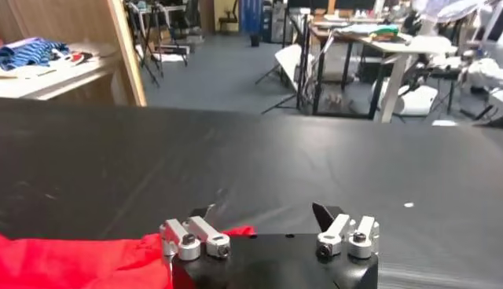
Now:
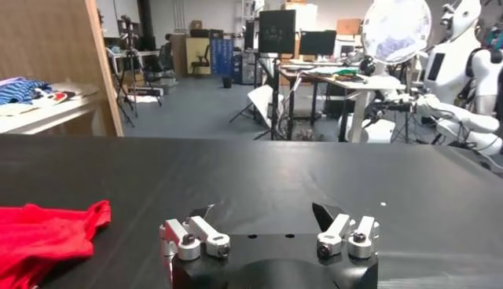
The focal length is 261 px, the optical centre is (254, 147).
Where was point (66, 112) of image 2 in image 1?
[82, 75]
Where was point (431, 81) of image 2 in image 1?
[492, 42]
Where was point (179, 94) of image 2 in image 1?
[205, 53]
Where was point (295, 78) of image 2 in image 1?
[326, 37]
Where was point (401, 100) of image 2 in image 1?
[448, 66]
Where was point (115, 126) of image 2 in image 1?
[133, 90]
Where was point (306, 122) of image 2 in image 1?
[336, 86]
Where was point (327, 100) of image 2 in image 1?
[362, 62]
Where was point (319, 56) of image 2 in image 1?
[357, 11]
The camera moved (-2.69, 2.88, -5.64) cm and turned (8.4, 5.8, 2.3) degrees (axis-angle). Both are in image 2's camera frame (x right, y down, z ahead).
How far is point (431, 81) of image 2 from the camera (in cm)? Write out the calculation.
In image 1: (492, 42)
Lens distortion: small
Without the rotation = (492, 42) rotated by (-8.4, -5.8, -2.3) degrees = (435, 83)
Shift in x = 435 - 431 = 4 px, too small to triangulate
Depth ~ 157.6 cm
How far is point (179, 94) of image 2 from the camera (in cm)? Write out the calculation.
In image 1: (205, 53)
Lens distortion: small
Without the rotation = (205, 53) rotated by (-8.4, -5.8, -2.3) degrees = (177, 95)
Shift in x = 177 - 179 = -2 px, too small to triangulate
Depth ~ 501.8 cm
